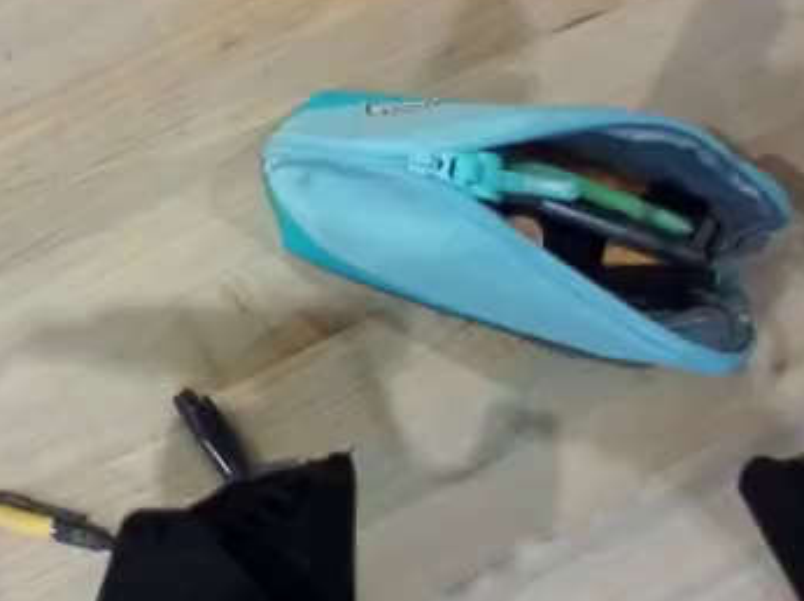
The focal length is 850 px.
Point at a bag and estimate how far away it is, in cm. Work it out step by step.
Position in the image: (390, 171)
Edge pixels: (487, 322), (549, 107)
Size in the image = sqrt((549 - 487)^2 + (322 - 107)^2) = 224 px
True size ≈ 9.4 cm
Depth = focal length * true size / size in the image = 850 * 9.4 / 224 = 35.7 cm
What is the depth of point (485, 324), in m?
0.398
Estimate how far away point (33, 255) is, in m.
0.390
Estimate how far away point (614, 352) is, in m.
0.363
